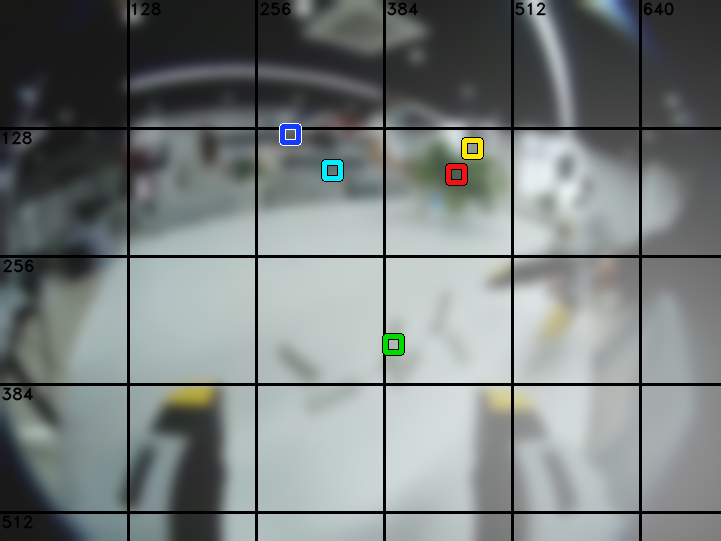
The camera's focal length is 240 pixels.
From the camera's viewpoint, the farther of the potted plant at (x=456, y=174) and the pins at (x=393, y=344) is the potted plant.
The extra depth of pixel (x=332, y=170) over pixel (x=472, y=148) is 2.10 metres.
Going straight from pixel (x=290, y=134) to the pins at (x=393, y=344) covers 5.73 metres.
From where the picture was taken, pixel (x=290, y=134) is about 4.59 metres away.
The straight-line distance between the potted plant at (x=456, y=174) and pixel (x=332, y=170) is 3.61 metres.
